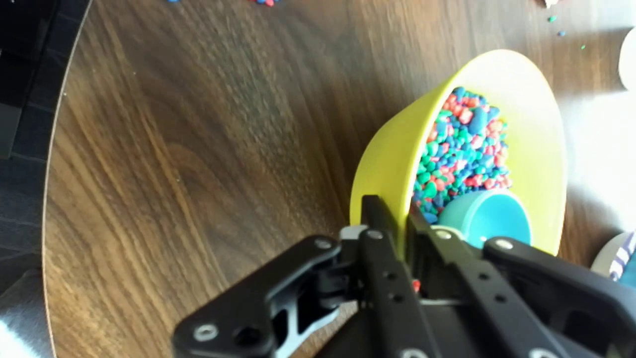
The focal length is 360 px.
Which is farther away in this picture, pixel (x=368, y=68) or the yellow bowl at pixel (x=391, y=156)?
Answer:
Pixel (x=368, y=68)
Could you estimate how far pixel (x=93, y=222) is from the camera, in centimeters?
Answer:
19.4 cm
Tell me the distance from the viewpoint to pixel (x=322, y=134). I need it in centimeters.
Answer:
23.6 cm
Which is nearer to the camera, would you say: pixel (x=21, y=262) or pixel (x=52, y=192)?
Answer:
Pixel (x=52, y=192)
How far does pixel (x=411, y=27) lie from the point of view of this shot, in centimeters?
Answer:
24.8 cm
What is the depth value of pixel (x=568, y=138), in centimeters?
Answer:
33.2 cm
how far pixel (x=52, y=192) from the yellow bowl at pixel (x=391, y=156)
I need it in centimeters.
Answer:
17.0 cm
